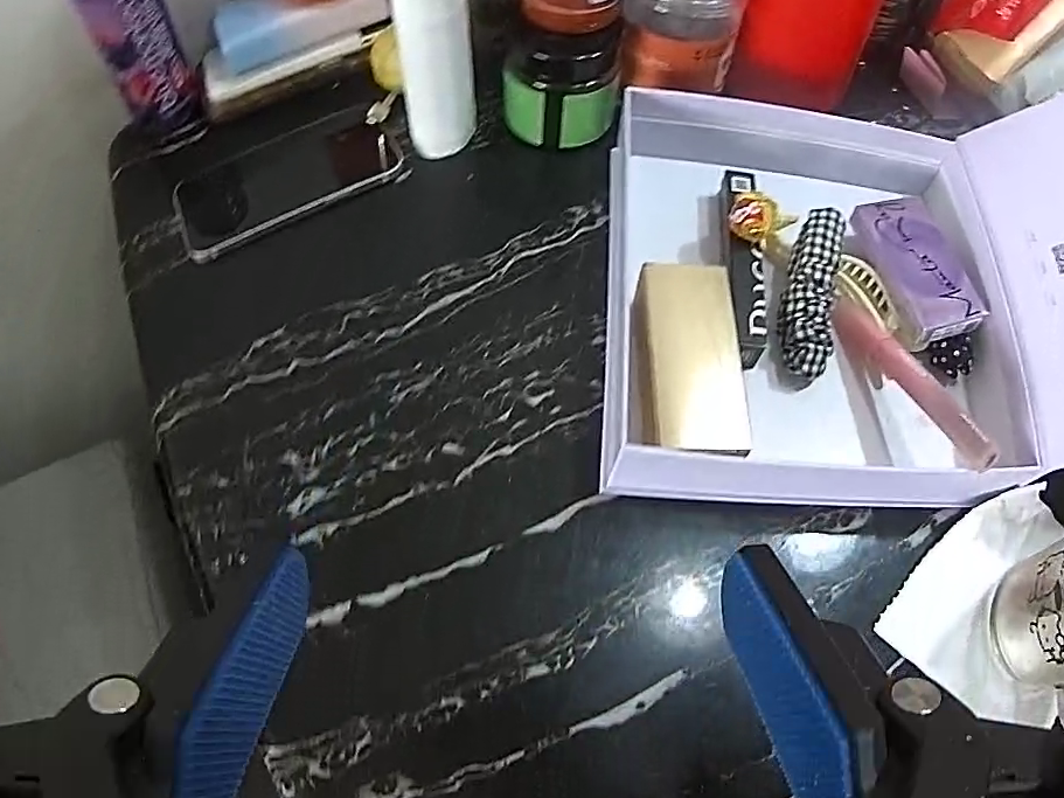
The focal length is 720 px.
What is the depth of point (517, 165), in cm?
43.7
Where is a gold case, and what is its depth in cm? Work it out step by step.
Pixel: (693, 356)
Endpoints: (632, 357), (739, 359)
Span in the image = √((739 − 632)² + (359 − 357)²) = 107 px
Real span ≈ 5.2 cm
Distance = focal length × real span ÷ span in the image = 720 × 5.2 ÷ 107 = 35.0 cm
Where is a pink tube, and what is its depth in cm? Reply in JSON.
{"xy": [920, 383], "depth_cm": 31.4}
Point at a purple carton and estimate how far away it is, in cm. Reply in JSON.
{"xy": [920, 269], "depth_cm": 35.0}
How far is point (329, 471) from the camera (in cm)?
34.6
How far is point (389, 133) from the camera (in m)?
0.439
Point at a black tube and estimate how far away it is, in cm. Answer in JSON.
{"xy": [745, 272], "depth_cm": 36.4}
